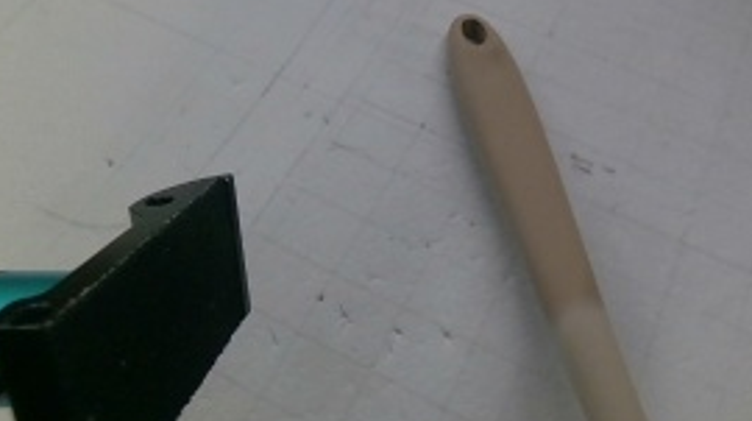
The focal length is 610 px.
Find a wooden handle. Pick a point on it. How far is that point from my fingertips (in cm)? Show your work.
Where the fingertips would meet: pixel (525, 201), depth ≈ 11.2 cm
Wooden handle: pixel (502, 118), depth ≈ 18.9 cm
Forward = object depth - fingertip depth = 18.9 - 11.2 = 7.7 cm
Right of the fingertips ≈ 0.0 cm
Down from the fingertips ≈ -2.1 cm
Straight-line distance = √(forward² + right² + down²) = √(7.7² + 0.0² + (-2.1)²) = 8.0 cm
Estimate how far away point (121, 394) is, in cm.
6.5
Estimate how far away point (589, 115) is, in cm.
21.5
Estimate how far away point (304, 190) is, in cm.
19.4
